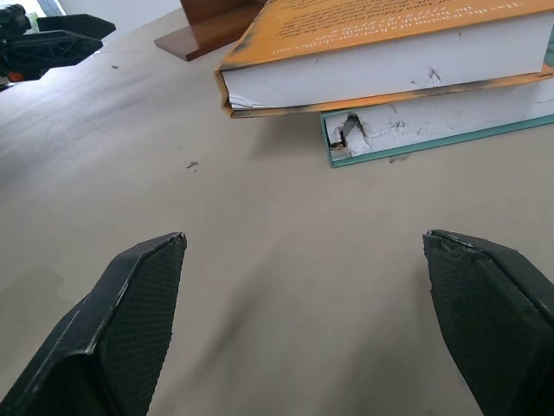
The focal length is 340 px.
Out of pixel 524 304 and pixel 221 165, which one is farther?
pixel 221 165

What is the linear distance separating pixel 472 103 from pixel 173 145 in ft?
0.645

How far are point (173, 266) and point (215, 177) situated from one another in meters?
0.122

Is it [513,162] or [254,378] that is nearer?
[254,378]

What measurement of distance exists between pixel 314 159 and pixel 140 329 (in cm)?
14.7

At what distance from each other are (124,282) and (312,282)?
8.1 cm

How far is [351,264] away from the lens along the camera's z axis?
0.134 meters

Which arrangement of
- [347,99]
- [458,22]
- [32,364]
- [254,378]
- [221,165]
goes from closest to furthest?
[32,364]
[254,378]
[458,22]
[347,99]
[221,165]

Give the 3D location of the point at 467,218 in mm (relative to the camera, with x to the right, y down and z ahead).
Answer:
(78, 5, 135)

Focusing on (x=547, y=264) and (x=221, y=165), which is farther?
(x=221, y=165)

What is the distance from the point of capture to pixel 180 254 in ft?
0.318

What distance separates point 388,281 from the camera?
0.407ft

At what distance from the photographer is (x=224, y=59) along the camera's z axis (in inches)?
7.08

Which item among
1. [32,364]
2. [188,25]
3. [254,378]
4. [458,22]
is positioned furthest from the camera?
[188,25]

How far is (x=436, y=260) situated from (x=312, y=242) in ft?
0.210

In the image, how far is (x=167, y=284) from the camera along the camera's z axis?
0.087m

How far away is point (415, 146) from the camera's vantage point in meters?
0.181

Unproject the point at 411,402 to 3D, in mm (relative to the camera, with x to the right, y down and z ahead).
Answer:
(37, 53, 90)

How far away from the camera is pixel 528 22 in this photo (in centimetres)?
13.5

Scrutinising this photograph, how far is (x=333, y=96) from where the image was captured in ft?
0.554

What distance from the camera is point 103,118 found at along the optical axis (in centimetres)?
35.1

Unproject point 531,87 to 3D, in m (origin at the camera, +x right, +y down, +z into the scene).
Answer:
(0.124, -0.057, 0.161)

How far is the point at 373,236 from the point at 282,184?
6.3 centimetres
